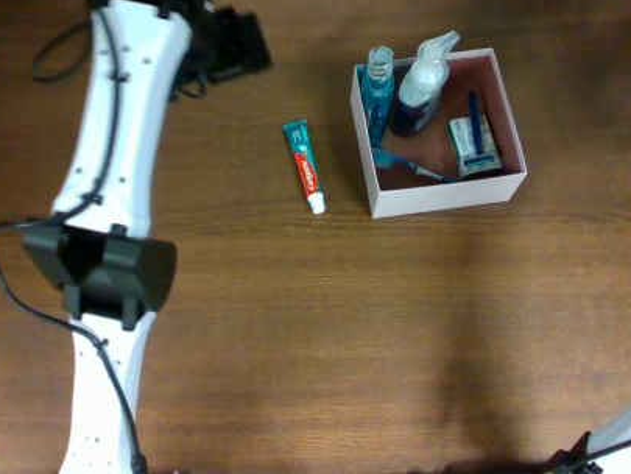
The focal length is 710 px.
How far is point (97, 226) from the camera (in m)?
0.53
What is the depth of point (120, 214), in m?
0.53
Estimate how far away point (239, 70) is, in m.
0.73
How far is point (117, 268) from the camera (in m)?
0.53
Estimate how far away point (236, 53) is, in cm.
71.9
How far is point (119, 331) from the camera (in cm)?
60.5
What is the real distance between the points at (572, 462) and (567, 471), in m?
0.01
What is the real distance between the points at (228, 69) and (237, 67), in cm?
1.0
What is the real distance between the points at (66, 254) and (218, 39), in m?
0.26
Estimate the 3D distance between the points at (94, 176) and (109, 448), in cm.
26.9
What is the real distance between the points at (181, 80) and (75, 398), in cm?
31.8
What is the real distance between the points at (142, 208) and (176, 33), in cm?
14.0
